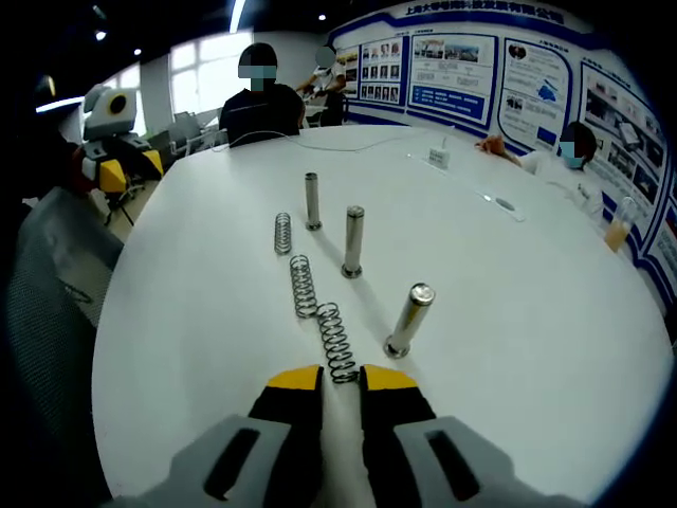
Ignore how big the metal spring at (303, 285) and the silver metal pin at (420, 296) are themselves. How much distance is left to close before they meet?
52 mm
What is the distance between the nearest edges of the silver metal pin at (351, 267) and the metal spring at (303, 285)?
24 mm
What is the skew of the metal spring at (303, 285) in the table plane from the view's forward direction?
14 degrees
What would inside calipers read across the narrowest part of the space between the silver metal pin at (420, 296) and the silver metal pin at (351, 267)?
62 mm
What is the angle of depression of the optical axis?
41 degrees
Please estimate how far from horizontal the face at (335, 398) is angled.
0 degrees
